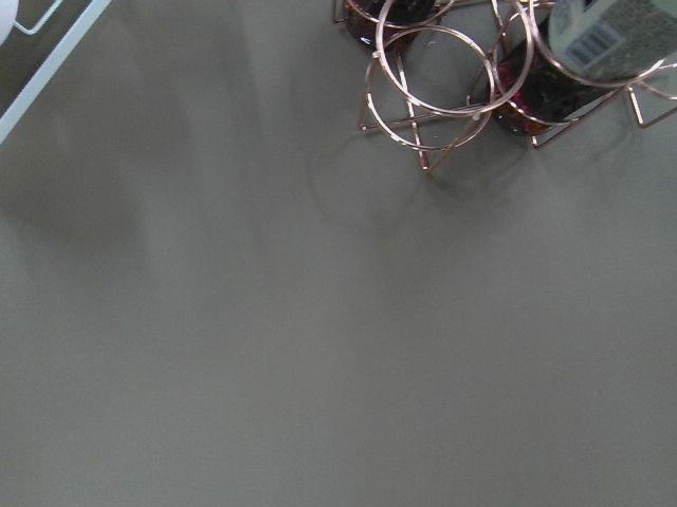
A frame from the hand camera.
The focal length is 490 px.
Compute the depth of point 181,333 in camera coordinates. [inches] Point 181,333 has a depth from the camera of 14.0 in.
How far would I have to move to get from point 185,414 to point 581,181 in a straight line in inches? The distance from point 185,414 to point 581,181 is 13.6 in.
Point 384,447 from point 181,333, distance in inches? From point 384,447 to point 181,333 it is 6.6 in.
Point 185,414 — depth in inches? From the viewpoint of this photo, point 185,414 is 13.7 in away.
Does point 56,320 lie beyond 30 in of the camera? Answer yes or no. No.
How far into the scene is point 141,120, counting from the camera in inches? The scene depth at point 141,120 is 14.6 in.
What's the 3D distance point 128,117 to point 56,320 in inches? The vector from point 128,117 to point 56,320 has a length of 6.2 in.
